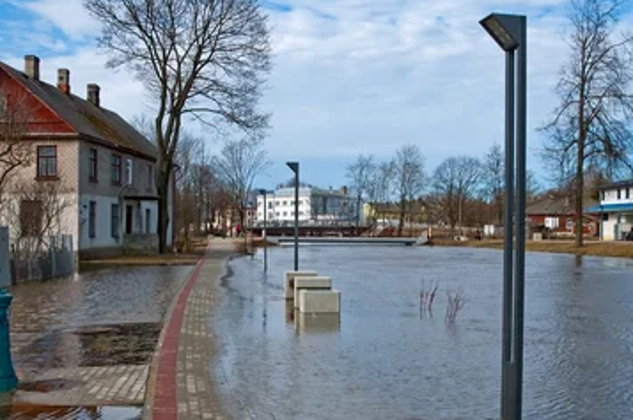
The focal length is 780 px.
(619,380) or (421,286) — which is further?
(421,286)

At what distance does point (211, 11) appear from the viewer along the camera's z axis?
136 ft

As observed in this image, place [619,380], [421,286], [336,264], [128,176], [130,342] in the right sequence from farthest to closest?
[128,176] → [336,264] → [421,286] → [130,342] → [619,380]

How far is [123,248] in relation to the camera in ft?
139

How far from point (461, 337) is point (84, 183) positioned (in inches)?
1180

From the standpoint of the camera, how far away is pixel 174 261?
36.7 m

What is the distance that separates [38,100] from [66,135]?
7.08ft

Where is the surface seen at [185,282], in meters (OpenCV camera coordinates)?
(-3.87, 2.16, 23.17)

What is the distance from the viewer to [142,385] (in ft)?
27.9

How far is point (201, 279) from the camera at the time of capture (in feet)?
79.0

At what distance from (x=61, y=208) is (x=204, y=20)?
16.6m

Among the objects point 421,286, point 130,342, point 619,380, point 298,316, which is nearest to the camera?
point 619,380

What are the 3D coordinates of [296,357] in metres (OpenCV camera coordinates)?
(-0.26, 1.97, 10.35)

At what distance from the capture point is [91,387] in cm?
845

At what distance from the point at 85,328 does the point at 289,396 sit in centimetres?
641

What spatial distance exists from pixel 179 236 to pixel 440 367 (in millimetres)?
53099

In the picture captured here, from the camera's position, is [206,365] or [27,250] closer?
[206,365]

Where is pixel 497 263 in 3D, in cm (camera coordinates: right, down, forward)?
(893, 263, 3820)

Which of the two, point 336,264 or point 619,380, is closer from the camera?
point 619,380

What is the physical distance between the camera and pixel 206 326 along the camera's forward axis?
513 inches

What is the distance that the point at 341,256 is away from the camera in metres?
45.9

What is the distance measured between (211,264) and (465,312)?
18.3 meters

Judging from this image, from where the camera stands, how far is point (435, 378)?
29.5ft
